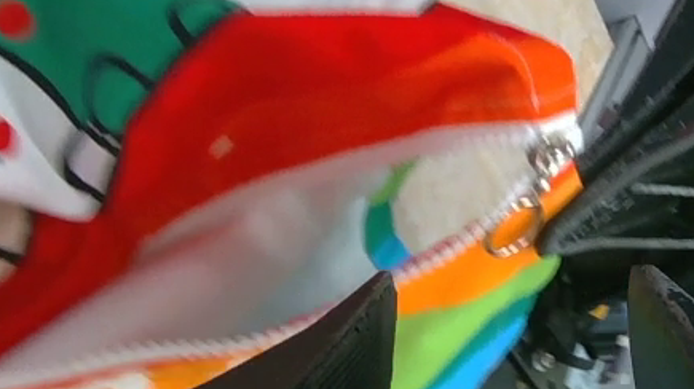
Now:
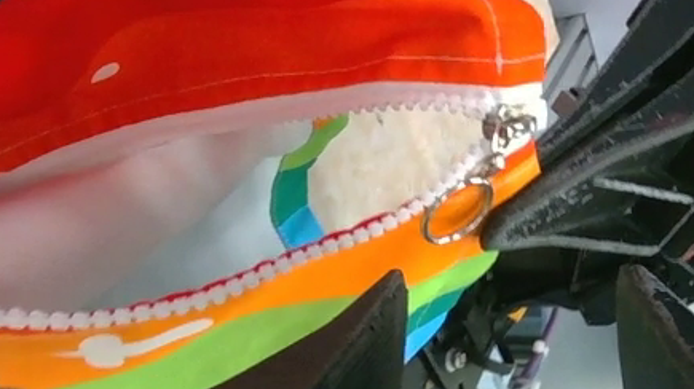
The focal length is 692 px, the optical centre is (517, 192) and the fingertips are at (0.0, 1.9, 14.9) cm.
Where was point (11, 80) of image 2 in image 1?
[151, 167]
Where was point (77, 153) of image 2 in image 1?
[208, 215]
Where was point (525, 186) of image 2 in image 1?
[570, 200]
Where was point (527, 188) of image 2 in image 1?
[572, 202]
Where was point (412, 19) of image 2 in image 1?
[458, 75]
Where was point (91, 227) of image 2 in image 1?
[224, 272]
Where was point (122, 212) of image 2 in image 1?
[246, 257]
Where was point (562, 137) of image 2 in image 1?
[599, 154]
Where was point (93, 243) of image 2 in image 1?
[227, 284]
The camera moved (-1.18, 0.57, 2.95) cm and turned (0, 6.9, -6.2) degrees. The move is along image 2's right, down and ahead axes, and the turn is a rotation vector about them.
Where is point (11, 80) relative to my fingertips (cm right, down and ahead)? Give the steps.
In image 1: (151, 167)
Lens distortion: small
With the camera's turn undone = (151, 167) rotated by (0, -6.9, 6.2) degrees = (42, 118)
Disparity in y = 118 - 80 = 38 px
Pixels from centre = 118 - 192 = -74 px
Depth = (focal length · move down - pixels from centre · move ahead) / disparity = (692 · 0.57 - (-74) · 2.95) / 38 = (394.44 - (-218.3)) / 38 = 612.74 / 38 = 16.1 cm
Right of the camera ≈ -11.9 cm
Down from the camera ≈ -2.7 cm
Offset = (right, down, depth) - fingertips = (-11.9, -2.7, 16.1) - (0.0, 1.9, 14.9) = (-11.9, -4.6, 1.2) cm
Would closing now pinch that exact spot? no
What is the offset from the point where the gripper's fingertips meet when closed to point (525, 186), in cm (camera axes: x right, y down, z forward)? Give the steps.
In image 1: (570, 200)
Lens distortion: small
With the camera's turn undone = (570, 200) rotated by (0, -6.9, 6.2) degrees = (486, 201)
Disparity in x = 486 - 525 = -39 px
Pixels from centre = 486 - 517 = -31 px
Depth = (focal length · move right - pixels from centre · move ahead) / disparity = (692 · (-1.18) - (-31) · 2.95) / (-39) = (-816.56 - (-91.45)) / (-39) = -725.11 / (-39) = 18.6 cm
Right of the camera = (x - centre x) · depth / focal length = (525 - 517) · 18.6 / 692 = 0.2 cm
Down from the camera = (y - centre y) · depth / focal length = (186 - 192) · 18.6 / 692 = -0.2 cm
Offset = (right, down, depth) - fingertips = (0.2, -0.2, 18.6) - (0.0, 1.9, 14.9) = (0.2, -2.1, 3.7) cm
Would closing now pinch that exact spot? no
